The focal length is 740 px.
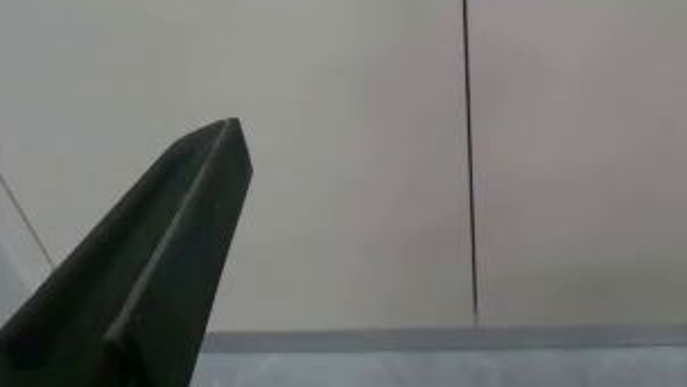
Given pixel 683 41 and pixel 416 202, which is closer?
pixel 683 41

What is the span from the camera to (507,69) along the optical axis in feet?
1.53

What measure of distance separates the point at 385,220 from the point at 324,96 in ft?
0.40

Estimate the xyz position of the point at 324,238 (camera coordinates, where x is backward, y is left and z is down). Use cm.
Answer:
(-59.5, 1.3, 3.5)

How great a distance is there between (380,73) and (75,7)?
0.19 meters

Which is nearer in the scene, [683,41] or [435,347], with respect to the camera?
[683,41]

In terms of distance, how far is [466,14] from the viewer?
17.53 inches

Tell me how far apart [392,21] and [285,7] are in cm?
6.4

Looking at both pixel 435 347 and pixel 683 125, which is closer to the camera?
pixel 683 125

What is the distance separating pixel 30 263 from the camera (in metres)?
0.67

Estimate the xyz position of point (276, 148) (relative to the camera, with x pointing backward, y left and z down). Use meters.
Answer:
(-0.537, 0.045, -0.032)

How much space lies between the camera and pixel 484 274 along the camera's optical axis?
60.3 cm

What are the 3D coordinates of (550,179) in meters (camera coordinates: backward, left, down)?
(-0.526, -0.150, -0.010)

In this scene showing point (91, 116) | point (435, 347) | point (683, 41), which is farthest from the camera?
point (435, 347)

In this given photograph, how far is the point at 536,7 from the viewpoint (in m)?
0.43

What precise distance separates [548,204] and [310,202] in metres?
0.18

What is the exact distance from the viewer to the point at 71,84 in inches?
20.49

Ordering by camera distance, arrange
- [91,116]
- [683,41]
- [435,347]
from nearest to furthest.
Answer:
1. [683,41]
2. [91,116]
3. [435,347]

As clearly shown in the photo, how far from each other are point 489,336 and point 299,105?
1.245ft

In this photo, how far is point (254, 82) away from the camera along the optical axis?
50.0cm

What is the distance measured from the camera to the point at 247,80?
0.50m

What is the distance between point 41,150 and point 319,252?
21.1cm

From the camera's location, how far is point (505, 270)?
596 mm
